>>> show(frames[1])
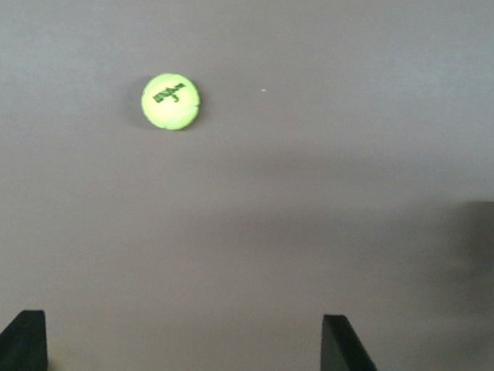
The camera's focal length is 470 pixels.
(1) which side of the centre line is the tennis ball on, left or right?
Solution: Left.
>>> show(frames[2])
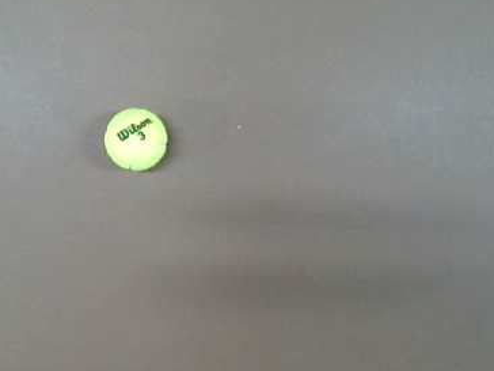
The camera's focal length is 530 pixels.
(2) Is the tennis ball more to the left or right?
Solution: Left.
